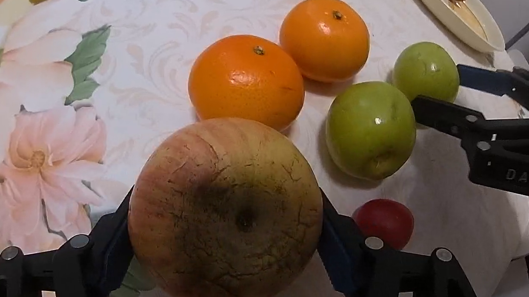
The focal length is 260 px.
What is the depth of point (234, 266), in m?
0.07
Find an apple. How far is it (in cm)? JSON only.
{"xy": [370, 131], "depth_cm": 10.7}
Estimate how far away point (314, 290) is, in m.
0.11
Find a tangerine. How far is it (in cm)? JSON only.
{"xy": [245, 77], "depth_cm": 11.2}
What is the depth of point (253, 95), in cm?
11.1
